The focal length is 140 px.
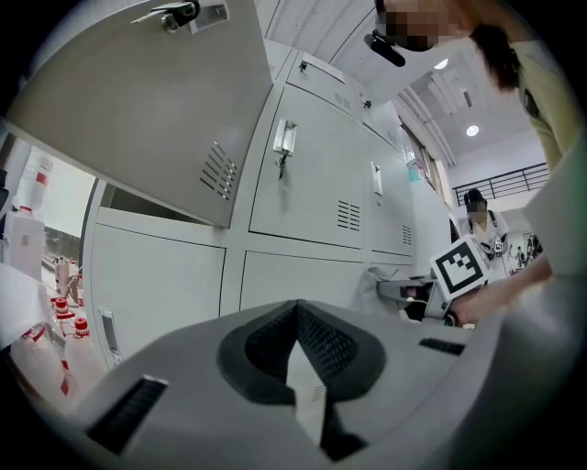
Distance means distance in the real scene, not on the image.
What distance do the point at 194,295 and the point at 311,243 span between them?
21.3 cm

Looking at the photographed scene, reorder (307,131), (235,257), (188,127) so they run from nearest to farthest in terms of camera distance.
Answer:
(188,127) → (235,257) → (307,131)

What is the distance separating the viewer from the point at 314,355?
0.259 ft

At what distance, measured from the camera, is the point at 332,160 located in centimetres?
30.5

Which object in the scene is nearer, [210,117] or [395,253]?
[210,117]

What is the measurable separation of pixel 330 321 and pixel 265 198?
20.9 centimetres

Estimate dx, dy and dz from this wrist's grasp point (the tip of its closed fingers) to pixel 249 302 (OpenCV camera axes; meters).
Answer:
(-0.080, 0.055, 0.092)

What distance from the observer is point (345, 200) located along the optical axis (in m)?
0.304

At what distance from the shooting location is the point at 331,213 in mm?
284

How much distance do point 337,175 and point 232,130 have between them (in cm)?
23.5

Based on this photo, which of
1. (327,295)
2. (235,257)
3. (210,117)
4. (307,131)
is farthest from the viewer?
(307,131)

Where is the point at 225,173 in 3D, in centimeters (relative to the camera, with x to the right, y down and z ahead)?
(-10.3, -9.1, 18.1)

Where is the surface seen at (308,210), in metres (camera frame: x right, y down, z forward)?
(0.026, -0.046, 0.262)

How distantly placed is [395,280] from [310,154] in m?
0.320

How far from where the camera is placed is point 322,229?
0.885 feet

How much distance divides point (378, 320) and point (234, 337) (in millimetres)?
82

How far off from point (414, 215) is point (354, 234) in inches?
15.29

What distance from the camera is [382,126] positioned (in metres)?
0.460

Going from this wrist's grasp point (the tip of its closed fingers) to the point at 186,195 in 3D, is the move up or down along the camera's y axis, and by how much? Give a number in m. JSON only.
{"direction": "up", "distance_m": 0.093}

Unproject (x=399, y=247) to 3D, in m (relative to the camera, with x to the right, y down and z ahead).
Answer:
(0.332, 0.041, 0.380)

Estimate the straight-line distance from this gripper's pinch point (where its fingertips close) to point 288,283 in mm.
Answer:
126

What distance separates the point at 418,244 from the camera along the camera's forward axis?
0.444 m

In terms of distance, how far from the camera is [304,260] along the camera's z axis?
0.810ft

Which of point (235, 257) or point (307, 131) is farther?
point (307, 131)

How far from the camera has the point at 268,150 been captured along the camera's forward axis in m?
0.244

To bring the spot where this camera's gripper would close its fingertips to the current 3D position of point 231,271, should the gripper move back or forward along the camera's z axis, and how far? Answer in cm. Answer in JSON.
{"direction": "forward", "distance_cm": 8.8}

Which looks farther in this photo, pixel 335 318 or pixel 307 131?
pixel 307 131
